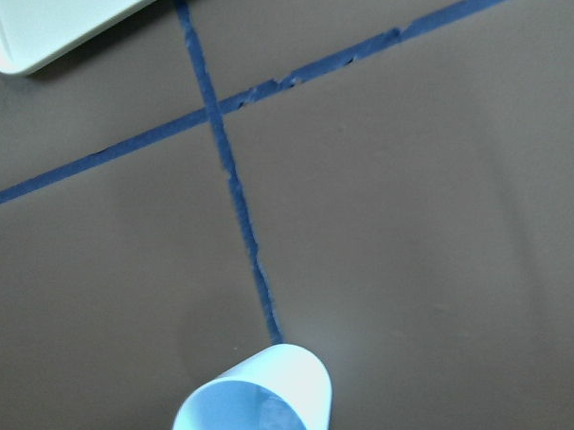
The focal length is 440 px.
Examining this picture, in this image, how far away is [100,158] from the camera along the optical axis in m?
0.33

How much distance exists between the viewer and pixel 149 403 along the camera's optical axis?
0.32 m

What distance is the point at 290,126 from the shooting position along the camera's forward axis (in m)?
0.29

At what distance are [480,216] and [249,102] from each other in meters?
0.16

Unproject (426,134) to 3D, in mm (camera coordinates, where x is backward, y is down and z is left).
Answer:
(-263, -48, -84)

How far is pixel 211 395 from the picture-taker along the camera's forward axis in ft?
0.79

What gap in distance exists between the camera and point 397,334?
0.27 meters

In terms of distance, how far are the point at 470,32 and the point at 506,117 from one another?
5.4cm

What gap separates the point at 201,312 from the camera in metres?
0.31

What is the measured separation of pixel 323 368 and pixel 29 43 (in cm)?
32.4

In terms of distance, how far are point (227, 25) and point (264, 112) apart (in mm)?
65

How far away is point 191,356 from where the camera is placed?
0.31m

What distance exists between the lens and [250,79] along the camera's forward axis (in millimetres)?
292

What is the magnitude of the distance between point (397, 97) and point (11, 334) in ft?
1.14

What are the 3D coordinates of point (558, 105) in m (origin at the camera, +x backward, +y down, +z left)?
(-0.243, -0.061, -0.152)

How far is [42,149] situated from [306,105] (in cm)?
21.1

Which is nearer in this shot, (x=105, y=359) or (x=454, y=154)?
(x=454, y=154)

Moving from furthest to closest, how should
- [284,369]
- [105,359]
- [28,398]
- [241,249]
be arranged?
1. [28,398]
2. [105,359]
3. [241,249]
4. [284,369]

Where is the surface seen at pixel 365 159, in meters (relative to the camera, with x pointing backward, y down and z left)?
(-0.273, -0.035, -0.049)

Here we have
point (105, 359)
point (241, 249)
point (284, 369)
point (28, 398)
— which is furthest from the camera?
point (28, 398)

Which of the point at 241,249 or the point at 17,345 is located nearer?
the point at 241,249

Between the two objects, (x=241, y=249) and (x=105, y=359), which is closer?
(x=241, y=249)

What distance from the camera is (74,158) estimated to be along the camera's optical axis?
0.33m
